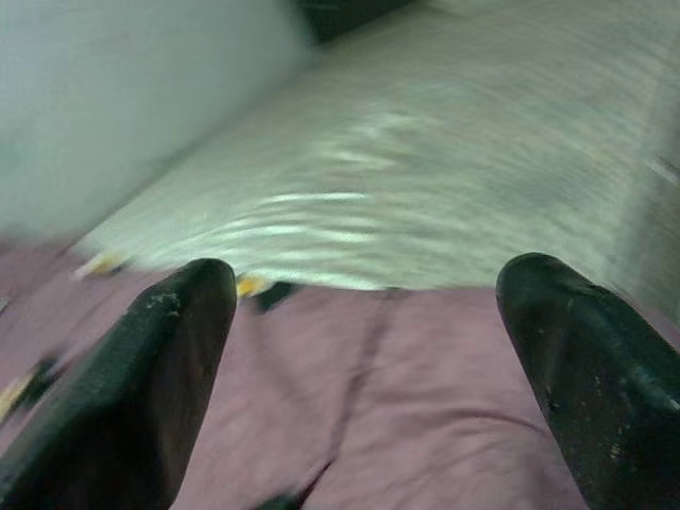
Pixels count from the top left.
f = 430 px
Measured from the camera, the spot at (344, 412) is two hundred fifty-three millimetres away.
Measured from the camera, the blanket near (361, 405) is two hundred fifty-five millimetres away.
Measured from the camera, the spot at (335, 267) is four hundred forty-two millimetres away.
